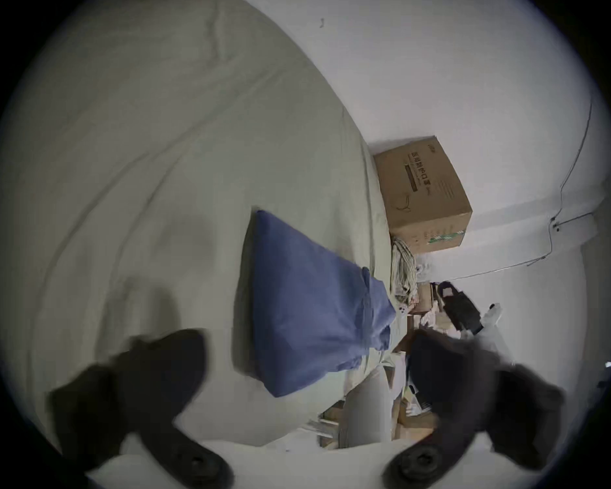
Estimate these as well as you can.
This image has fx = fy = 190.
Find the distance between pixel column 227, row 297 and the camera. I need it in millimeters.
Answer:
About 135 millimeters.
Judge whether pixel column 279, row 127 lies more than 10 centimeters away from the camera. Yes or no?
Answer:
Yes.
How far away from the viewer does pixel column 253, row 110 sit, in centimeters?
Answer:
Somewhere near 20.0 centimeters.
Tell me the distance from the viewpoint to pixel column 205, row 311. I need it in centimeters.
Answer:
Its depth is about 11.7 centimeters.
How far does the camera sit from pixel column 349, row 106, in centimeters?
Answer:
Depth: 83.4 centimeters.
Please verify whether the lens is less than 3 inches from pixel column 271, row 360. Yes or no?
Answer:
No.
